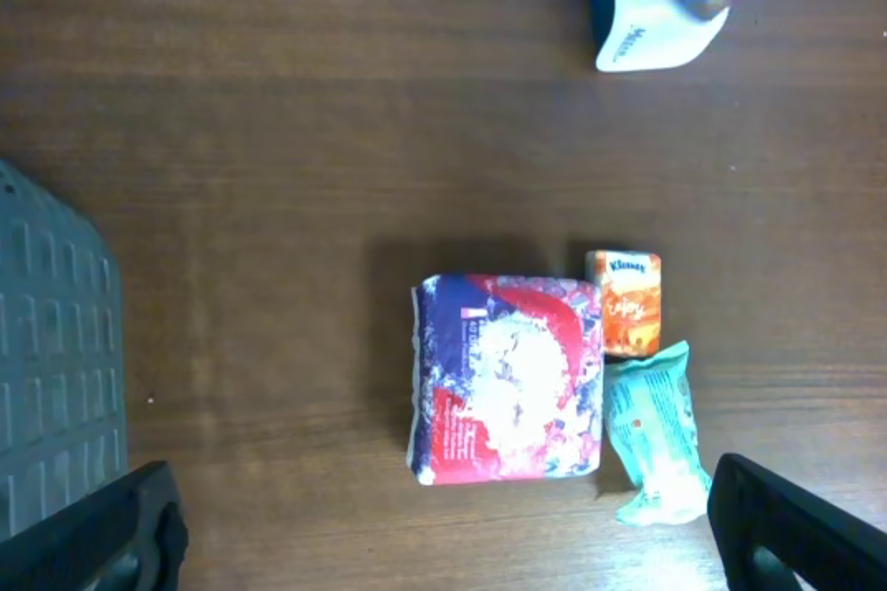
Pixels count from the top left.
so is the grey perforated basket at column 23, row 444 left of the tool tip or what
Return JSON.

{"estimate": true}

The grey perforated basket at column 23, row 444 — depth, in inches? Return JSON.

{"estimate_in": 9.2}

